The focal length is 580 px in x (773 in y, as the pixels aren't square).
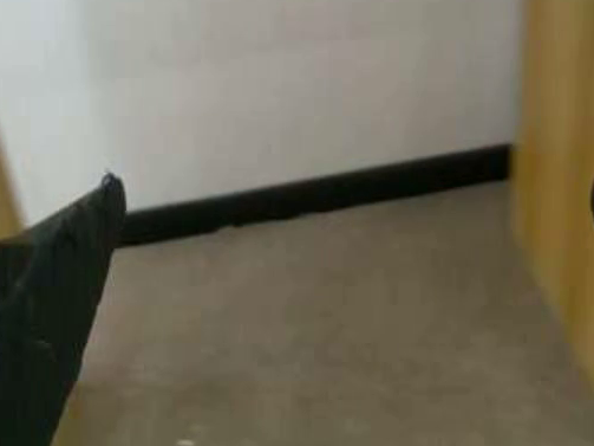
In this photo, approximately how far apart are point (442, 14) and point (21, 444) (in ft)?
2.77

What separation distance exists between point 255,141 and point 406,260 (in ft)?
0.91

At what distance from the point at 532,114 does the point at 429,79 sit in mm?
198

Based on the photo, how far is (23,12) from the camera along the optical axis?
82.2cm

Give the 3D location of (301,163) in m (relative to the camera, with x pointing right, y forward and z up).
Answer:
(0.008, 0.928, 0.073)

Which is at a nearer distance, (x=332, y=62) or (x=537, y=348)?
(x=537, y=348)

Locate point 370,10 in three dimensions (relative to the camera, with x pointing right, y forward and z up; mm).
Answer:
(110, 839, 239)

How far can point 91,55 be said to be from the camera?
2.787 ft

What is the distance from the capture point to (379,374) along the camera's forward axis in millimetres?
695

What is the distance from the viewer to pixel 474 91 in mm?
892

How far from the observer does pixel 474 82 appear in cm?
88.7

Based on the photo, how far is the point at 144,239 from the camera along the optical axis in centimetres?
96.1

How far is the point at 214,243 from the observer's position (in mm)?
943

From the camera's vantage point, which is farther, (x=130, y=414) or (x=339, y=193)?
(x=339, y=193)

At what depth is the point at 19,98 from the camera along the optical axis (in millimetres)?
870

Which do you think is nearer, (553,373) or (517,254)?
(553,373)

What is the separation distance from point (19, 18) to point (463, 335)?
705 mm

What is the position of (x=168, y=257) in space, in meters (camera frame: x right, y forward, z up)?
(-0.208, 0.930, -0.041)

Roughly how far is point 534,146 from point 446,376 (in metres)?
0.25

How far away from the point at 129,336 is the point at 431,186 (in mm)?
506

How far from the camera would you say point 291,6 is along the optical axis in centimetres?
83.3
